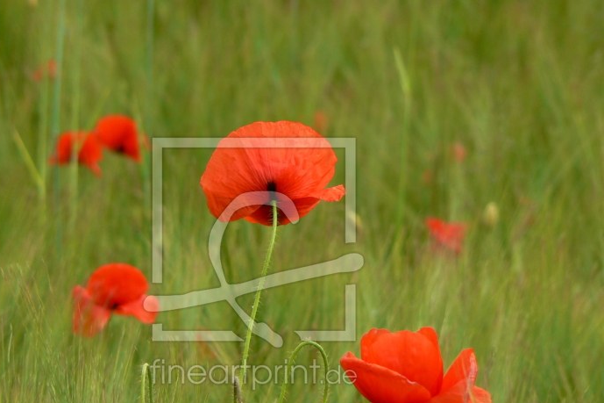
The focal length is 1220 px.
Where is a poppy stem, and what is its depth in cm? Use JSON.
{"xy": [258, 292], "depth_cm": 52.4}
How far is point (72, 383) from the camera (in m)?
0.53
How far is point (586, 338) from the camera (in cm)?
72.0
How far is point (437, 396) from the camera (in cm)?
53.7
